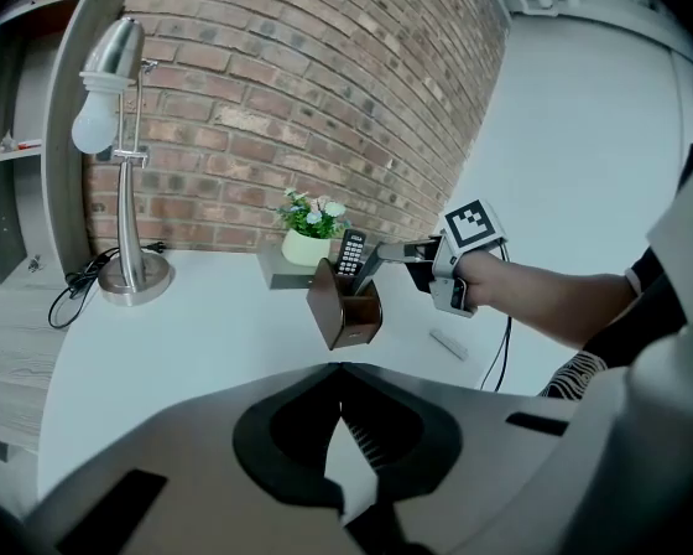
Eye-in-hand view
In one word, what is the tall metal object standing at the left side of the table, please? Lamp
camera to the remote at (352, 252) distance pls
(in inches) 15.5
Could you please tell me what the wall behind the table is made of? Brick.
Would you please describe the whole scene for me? A white table stands against a brick wall, with a silver lamp, a pot of flowers and a brown holder on it. A person's arm reaches in from the right with a gripper device bearing a black-and-white marker, near a handset with a keypad at the holder. The dark jaws of another gripper are visible at the bottom of the view.
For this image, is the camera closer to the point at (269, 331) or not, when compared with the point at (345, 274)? Yes.
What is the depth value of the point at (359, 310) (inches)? 15.2
